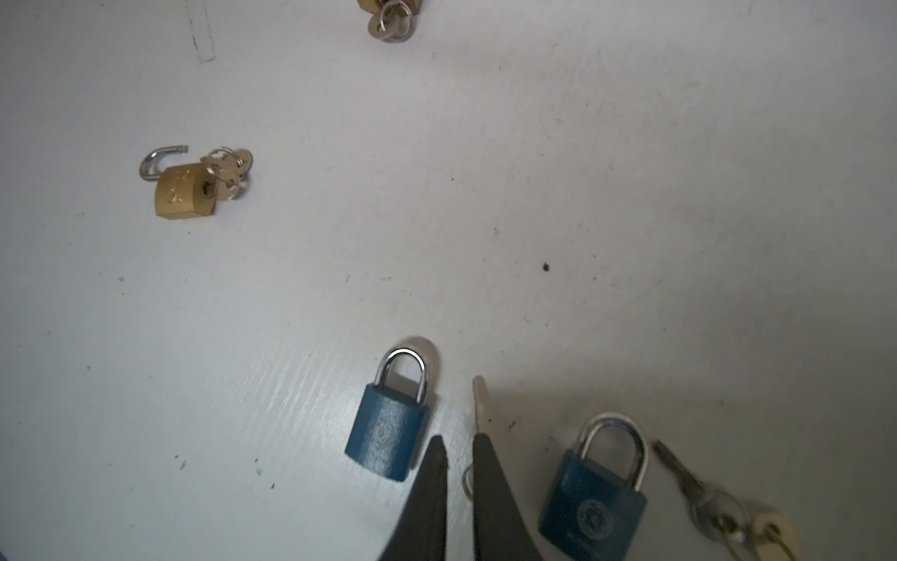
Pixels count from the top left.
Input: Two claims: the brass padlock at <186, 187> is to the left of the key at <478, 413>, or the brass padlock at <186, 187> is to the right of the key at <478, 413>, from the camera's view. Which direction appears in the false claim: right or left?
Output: right
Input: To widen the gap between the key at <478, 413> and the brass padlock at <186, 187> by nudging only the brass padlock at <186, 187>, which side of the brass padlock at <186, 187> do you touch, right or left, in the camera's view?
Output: right
